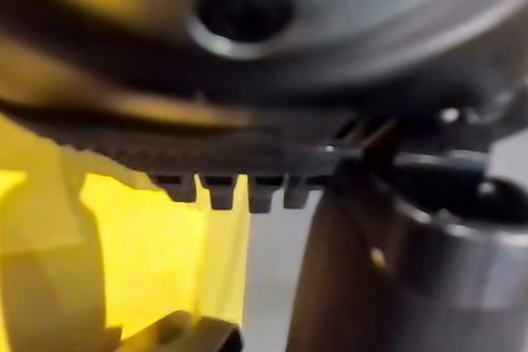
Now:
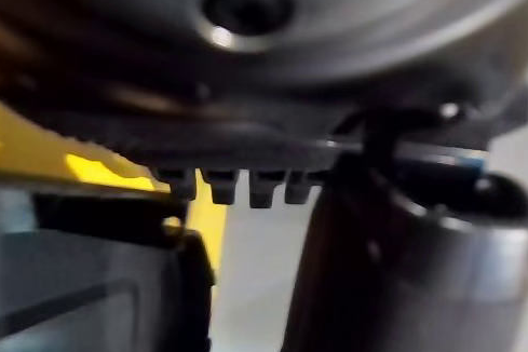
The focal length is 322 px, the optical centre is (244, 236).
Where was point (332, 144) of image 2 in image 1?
on the gripper
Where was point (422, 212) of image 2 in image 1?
on the gripper
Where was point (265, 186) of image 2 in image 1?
on the gripper
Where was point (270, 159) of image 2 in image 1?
on the gripper
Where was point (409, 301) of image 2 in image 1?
on the gripper
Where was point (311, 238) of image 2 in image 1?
on the gripper
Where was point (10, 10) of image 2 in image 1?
on the gripper
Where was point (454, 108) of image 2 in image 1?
on the gripper
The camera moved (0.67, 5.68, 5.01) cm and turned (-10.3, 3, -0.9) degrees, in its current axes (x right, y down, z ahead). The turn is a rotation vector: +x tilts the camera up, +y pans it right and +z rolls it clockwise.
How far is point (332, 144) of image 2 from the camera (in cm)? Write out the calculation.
Match in image 1: it moves with the camera, so can't triangulate
Estimated depth ≈ 5.5 cm
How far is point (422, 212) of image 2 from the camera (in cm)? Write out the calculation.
Match in image 1: it moves with the camera, so can't triangulate
Estimated depth ≈ 4.3 cm
